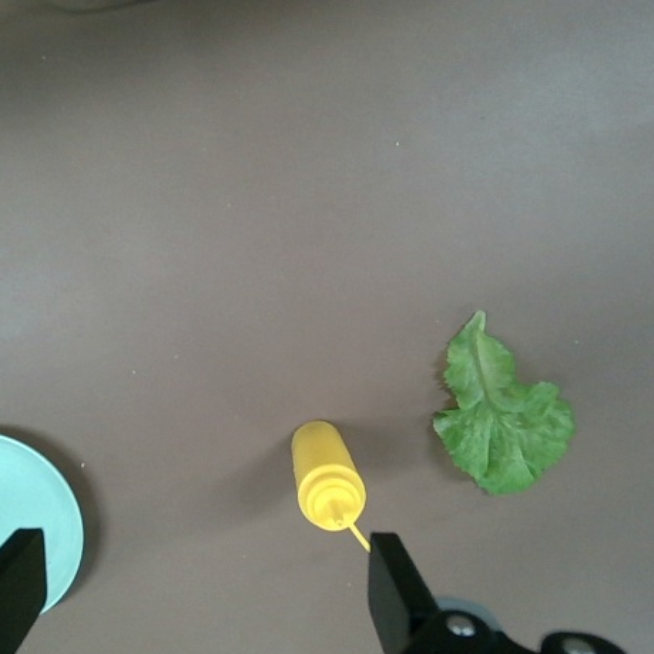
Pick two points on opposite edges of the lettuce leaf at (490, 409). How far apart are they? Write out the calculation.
Actual size ≈ 14.1 cm
Opposite edges: (446, 365), (548, 468)
Size in pixels = √((548 - 446)² + (468 - 365)²) = 145 px
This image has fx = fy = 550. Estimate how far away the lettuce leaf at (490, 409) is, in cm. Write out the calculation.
Depth = focal length × actual size / size in pixels = 550 × 14.1 / 145 = 53.5 cm
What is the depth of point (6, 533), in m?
0.54
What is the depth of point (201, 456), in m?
0.53
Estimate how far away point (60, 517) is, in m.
0.53
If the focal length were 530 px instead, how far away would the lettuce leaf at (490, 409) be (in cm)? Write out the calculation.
Depth = focal length × actual size / size in pixels = 530 × 14.1 / 145 = 51.5 cm
